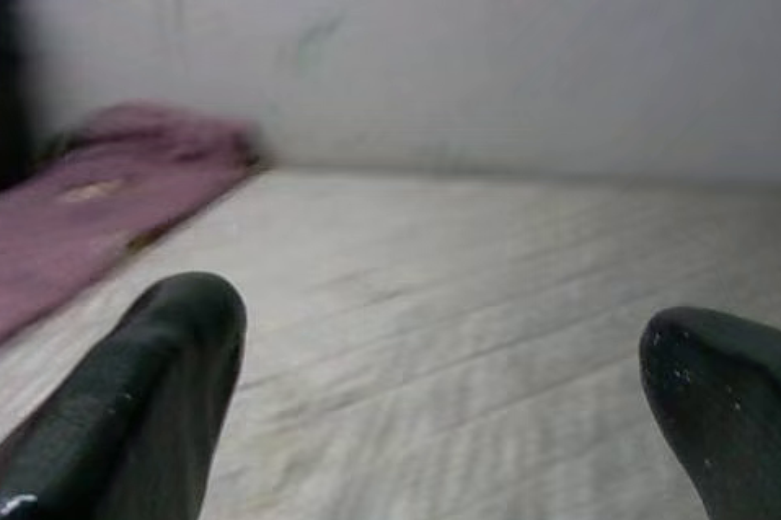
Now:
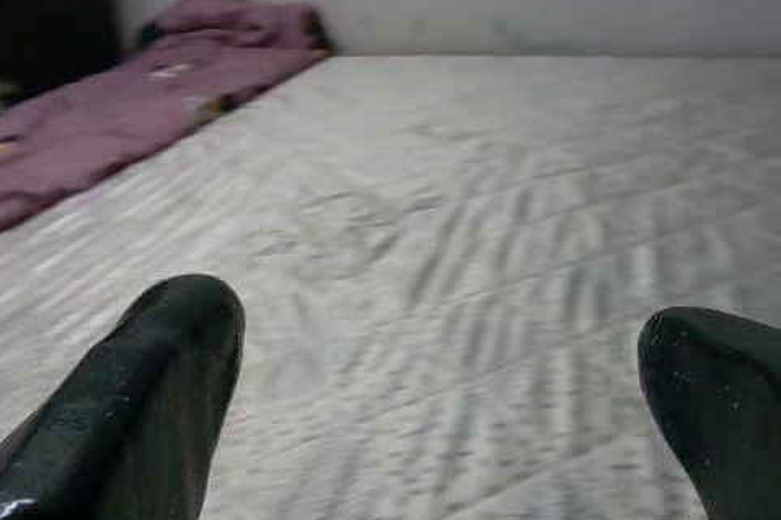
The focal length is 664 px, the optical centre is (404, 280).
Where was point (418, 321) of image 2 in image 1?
out of view
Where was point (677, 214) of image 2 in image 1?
[608, 414]
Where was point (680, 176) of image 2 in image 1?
[611, 358]
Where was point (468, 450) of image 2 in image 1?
out of view
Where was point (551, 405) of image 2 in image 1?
out of view
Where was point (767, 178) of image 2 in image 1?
hidden
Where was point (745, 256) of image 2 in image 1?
[676, 480]
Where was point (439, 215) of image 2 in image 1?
[366, 413]
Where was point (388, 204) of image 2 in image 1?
[314, 394]
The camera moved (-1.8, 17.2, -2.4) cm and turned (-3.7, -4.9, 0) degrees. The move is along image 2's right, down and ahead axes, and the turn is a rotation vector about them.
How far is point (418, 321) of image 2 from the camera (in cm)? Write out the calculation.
Match in image 1: out of view, so can't triangulate
Depth ≈ 56.8 cm
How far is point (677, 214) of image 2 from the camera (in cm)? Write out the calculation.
Match in image 1: (608, 414)
Lens distortion: small
Corrected for the turn = (608, 414) rotated by (3.7, 4.9, 0) degrees = (669, 373)
Parallax in y = 373 - 214 = 159 px
Pixels from centre = 373 - 280 = 93 px
Depth = (focal length × move down - pixels from centre × move ahead) / parallax = (664 × 17.2 - 93 × (-2.4)) / 159 = (11420.8 - (-223.2)) / 159 = 11644 / 159 = 73.2 cm
